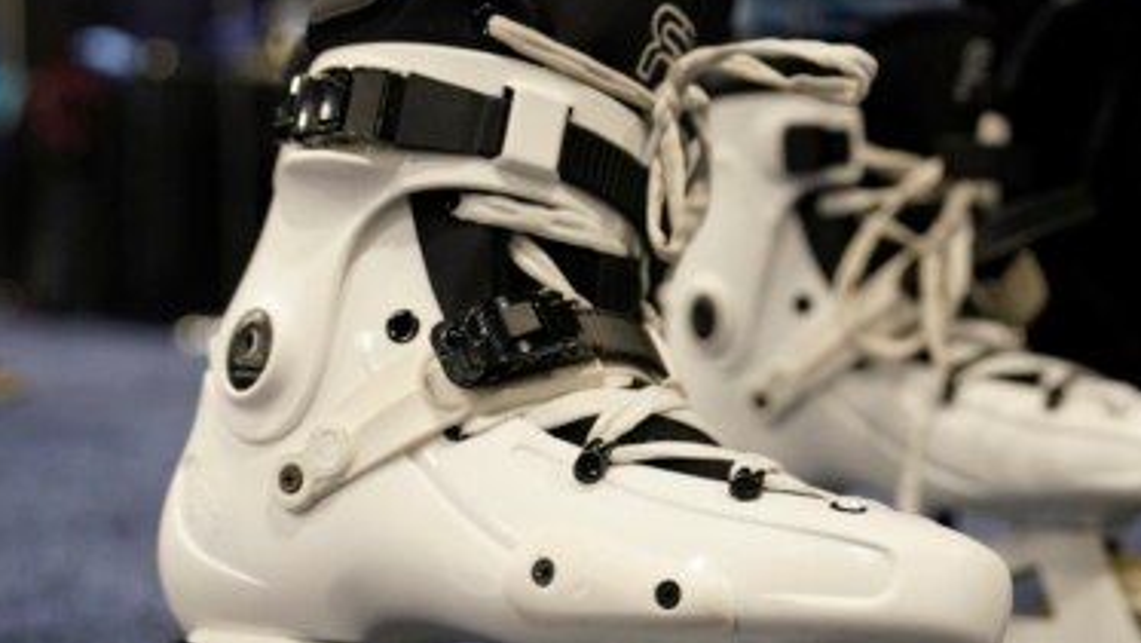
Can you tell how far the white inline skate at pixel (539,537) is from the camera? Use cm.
93.1
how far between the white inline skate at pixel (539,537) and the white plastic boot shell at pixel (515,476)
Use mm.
25
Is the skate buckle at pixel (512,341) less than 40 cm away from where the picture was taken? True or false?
False
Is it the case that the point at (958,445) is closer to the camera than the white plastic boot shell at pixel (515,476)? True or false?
False
